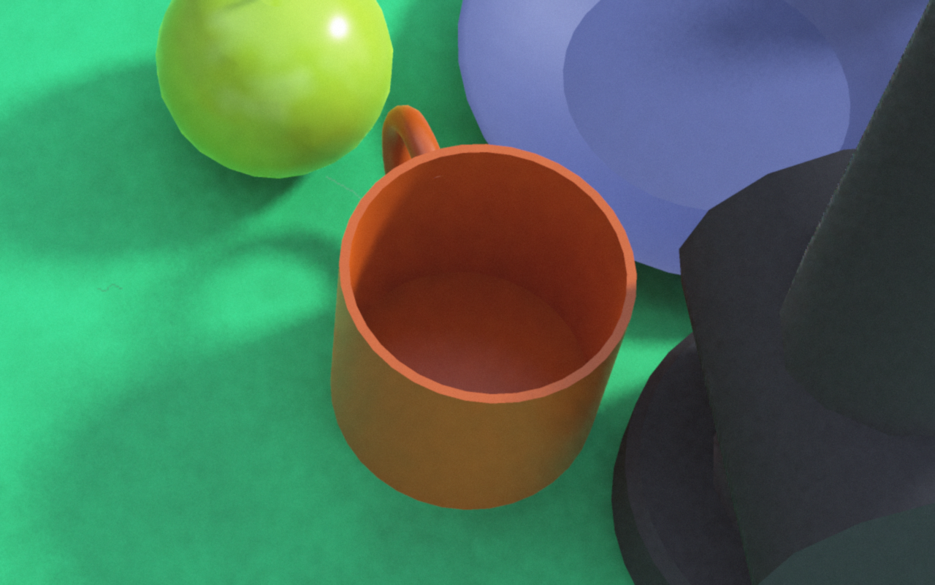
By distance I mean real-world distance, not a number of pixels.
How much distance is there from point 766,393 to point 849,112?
0.735 ft

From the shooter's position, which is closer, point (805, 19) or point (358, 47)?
point (358, 47)

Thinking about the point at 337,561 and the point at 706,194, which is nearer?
the point at 337,561

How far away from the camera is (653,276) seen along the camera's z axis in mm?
677

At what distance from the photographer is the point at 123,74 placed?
2.290ft

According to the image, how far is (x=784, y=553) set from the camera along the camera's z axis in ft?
1.671

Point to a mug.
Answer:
(475, 316)

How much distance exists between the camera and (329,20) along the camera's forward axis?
0.629 metres

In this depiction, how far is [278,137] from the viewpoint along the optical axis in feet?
2.075

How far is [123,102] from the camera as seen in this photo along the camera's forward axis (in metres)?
0.692

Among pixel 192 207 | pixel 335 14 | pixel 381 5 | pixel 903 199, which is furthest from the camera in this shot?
pixel 381 5

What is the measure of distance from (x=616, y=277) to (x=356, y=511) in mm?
116

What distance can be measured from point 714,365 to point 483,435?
7.5 cm

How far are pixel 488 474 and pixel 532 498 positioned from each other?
0.033 metres

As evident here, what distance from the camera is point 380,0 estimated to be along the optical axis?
726mm

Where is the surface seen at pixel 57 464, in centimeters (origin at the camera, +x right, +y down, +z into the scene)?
(-13.4, 5.6, 62.0)

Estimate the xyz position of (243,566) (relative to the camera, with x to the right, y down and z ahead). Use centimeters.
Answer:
(-7.2, 8.8, 60.9)

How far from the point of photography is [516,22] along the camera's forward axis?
71.0 centimetres
